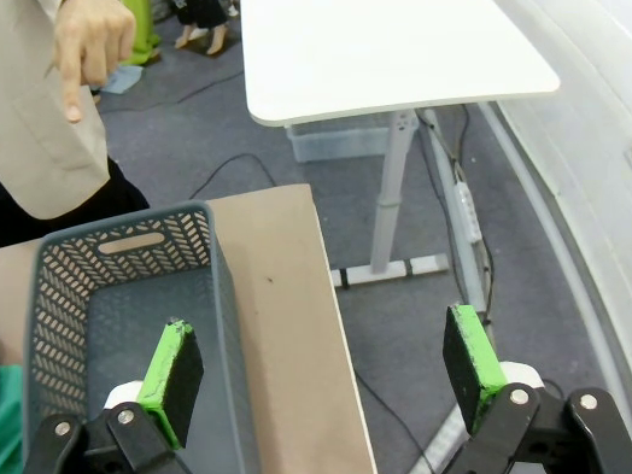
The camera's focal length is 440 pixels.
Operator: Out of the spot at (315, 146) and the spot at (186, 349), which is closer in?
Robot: The spot at (186, 349).
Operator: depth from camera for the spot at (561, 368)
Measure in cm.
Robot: About 128.1 cm.
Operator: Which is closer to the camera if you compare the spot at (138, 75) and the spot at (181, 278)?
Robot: The spot at (181, 278).
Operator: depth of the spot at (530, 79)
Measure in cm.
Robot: About 72.0 cm.
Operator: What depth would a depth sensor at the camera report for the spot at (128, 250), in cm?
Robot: About 48.9 cm.
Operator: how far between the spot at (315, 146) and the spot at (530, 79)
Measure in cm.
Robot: About 111.5 cm.
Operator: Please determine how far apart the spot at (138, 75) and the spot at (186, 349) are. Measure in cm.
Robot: About 248.6 cm.
